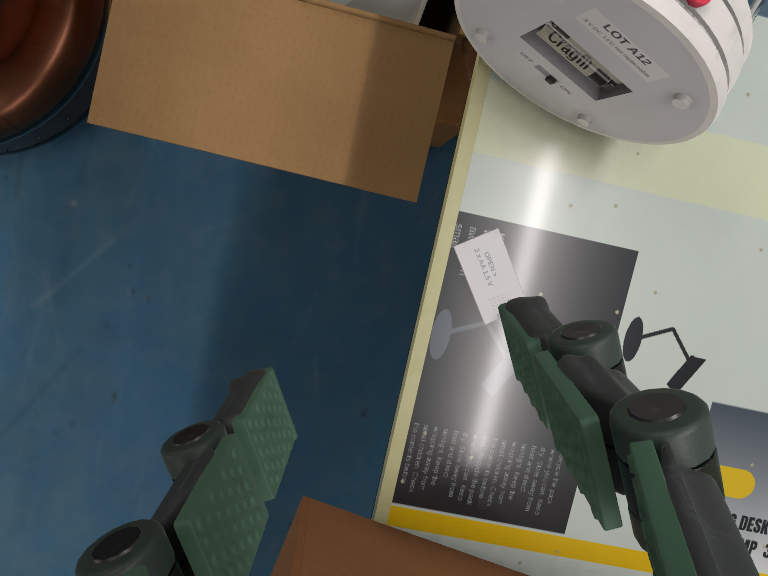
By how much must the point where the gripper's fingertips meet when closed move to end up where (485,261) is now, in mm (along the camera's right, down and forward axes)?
(64, -48, 244)

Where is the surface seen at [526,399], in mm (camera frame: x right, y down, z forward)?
(98, 77, 427)

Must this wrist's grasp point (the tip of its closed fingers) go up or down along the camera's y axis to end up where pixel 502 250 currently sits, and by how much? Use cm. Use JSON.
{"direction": "up", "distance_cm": 5.5}

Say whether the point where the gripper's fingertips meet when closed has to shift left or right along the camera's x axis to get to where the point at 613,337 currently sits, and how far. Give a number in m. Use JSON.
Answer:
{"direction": "right", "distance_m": 0.048}

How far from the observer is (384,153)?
0.599 metres

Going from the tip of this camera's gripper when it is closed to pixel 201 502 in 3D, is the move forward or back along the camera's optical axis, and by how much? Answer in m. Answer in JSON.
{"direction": "back", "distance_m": 0.046}

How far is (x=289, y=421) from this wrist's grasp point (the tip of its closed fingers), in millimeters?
39

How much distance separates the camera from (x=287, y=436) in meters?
0.181

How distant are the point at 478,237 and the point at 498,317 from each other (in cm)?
5.5

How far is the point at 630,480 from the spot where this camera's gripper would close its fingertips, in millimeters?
74

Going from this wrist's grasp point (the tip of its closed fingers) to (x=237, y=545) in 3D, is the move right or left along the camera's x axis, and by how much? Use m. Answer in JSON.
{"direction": "left", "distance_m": 0.034}

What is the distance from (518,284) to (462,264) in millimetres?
40

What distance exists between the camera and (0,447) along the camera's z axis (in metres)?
1.163

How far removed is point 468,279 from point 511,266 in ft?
0.099

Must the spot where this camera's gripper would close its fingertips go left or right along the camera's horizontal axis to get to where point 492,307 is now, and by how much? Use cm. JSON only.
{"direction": "right", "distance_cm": 7.0}

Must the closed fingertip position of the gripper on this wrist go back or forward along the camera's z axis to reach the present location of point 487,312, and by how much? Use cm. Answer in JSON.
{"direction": "forward", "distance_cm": 24.8}

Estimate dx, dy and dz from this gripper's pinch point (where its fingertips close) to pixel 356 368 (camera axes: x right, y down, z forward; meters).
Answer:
(-0.056, 0.123, 1.017)

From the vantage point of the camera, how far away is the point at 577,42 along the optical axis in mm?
307

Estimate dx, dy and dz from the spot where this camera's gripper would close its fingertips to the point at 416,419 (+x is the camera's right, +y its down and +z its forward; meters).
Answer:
(0.019, 0.059, 0.256)

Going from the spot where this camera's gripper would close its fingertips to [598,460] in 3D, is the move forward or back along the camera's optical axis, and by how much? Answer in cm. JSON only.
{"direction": "back", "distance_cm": 5.6}
